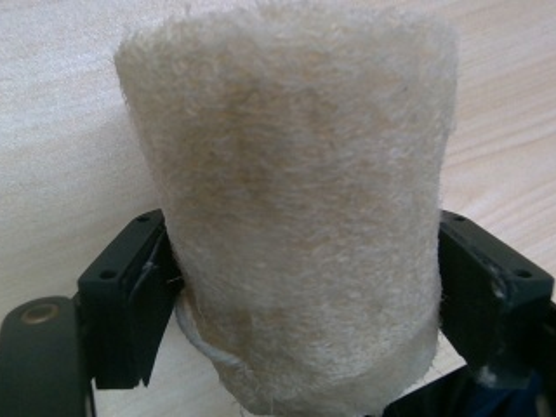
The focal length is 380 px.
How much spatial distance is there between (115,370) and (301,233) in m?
0.044

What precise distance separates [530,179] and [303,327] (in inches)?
5.13

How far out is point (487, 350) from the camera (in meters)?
0.073

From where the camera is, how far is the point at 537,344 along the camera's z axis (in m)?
0.071

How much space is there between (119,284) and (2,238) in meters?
0.063

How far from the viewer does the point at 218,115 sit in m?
0.053

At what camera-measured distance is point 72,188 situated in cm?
10.5

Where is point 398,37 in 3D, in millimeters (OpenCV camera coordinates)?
(16, -23, 52)

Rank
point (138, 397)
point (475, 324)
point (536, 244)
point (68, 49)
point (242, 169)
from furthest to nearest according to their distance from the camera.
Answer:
point (536, 244) > point (138, 397) > point (68, 49) > point (475, 324) > point (242, 169)

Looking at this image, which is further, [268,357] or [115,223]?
[115,223]

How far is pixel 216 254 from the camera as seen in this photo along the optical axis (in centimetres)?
6.4

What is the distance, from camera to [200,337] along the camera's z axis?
0.078 meters

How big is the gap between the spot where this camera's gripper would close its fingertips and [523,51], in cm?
10.6

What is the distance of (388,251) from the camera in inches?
2.49

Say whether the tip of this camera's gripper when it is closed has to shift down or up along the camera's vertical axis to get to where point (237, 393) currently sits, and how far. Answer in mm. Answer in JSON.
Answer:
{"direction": "down", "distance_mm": 30}

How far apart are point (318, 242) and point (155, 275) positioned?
3.7cm

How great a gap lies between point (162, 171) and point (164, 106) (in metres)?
0.011

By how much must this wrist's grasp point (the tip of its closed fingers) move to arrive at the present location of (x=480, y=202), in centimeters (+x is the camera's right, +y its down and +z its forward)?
(7.2, -1.0, 3.2)

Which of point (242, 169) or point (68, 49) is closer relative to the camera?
point (242, 169)

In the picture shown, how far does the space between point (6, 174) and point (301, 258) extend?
0.292 feet

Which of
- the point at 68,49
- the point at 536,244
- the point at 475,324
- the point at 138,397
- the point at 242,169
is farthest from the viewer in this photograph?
the point at 536,244

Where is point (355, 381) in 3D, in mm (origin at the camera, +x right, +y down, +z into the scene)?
(14, 31, 69)

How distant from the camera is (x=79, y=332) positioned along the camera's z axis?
0.195 ft

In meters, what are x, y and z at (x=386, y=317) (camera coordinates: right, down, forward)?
(0.019, 0.019, 0.068)

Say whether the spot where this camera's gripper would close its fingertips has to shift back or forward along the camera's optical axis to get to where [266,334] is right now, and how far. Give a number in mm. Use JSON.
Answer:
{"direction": "back", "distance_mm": 47}

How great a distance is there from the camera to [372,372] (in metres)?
0.070

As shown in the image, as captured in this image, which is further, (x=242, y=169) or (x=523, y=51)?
(x=523, y=51)
